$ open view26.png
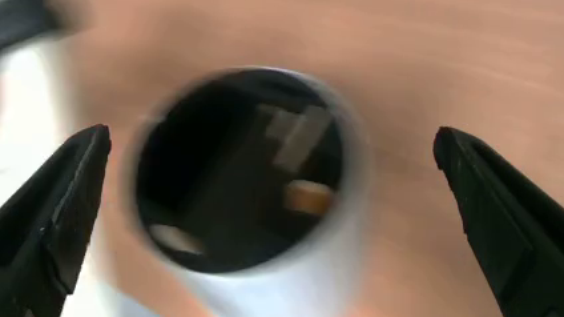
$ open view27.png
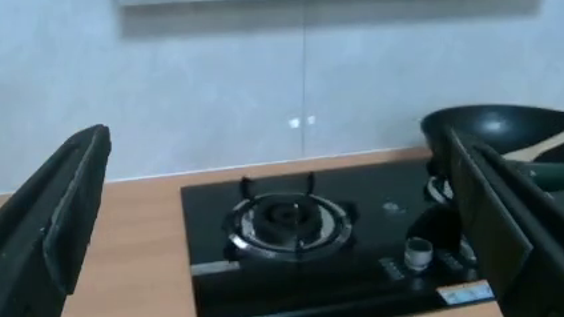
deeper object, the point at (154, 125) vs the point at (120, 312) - the point at (154, 125)
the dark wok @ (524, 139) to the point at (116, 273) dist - 75.8 cm
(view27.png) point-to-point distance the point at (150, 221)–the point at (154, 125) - 25.8 cm
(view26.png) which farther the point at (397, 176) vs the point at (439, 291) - the point at (397, 176)
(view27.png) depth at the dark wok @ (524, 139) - 84.9 cm
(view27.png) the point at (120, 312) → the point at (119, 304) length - 1.4 cm
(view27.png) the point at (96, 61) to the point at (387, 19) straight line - 59.6 cm
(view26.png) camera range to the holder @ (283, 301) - 27.9 cm
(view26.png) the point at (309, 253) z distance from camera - 23.8 cm
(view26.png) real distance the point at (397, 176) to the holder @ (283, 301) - 23.0 cm
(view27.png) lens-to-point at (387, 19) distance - 90.8 cm
